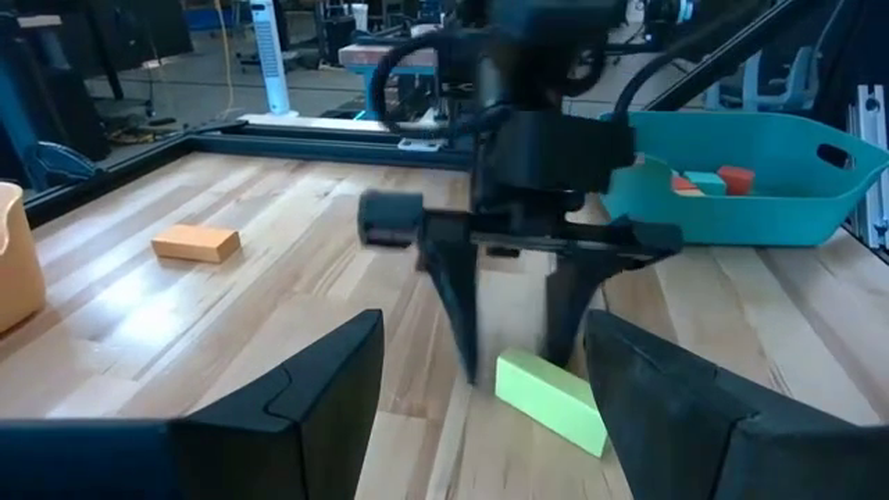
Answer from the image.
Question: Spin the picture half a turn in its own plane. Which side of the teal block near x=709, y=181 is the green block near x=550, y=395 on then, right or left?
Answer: right

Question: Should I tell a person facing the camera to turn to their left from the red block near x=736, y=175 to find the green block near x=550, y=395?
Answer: no

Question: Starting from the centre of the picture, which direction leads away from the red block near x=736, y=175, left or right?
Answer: left

